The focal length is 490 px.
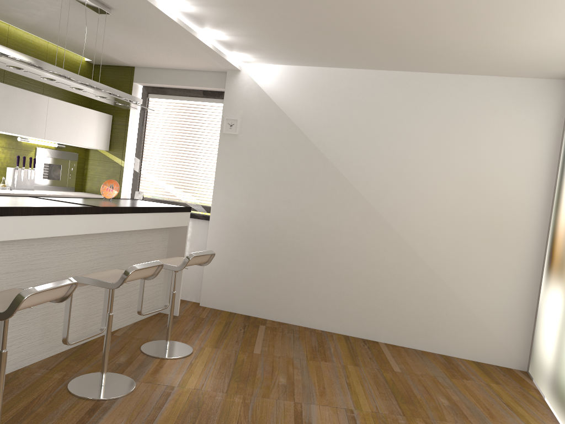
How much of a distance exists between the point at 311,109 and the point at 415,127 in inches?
42.8

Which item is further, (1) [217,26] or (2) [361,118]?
(2) [361,118]

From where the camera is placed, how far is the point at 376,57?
180 inches

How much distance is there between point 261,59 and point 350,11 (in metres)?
1.77

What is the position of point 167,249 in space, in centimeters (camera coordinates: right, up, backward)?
(-119, -39, -506)

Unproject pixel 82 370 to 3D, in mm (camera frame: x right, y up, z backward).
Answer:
(-1400, -1106, -3424)

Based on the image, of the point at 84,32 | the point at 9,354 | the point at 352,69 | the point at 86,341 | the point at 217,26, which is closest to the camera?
the point at 9,354

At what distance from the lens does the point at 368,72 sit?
16.5 ft

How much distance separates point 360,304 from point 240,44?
2.86 metres

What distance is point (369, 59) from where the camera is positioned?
467 centimetres

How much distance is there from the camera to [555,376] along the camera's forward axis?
3.70 metres

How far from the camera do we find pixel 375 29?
3.82m

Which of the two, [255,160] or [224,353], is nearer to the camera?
[224,353]

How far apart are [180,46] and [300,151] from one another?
1.60 metres

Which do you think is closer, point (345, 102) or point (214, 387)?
point (214, 387)

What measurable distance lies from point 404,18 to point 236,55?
2101 mm

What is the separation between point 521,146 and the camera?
4629mm

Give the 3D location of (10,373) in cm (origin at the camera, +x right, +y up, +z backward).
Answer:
(-180, -107, -323)

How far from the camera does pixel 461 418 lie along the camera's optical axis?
11.2 feet

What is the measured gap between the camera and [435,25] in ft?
11.8

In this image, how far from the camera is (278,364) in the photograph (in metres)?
4.01

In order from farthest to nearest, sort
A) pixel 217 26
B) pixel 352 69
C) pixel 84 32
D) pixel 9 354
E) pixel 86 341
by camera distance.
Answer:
1. pixel 352 69
2. pixel 84 32
3. pixel 217 26
4. pixel 86 341
5. pixel 9 354

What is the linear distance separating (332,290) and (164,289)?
175 centimetres
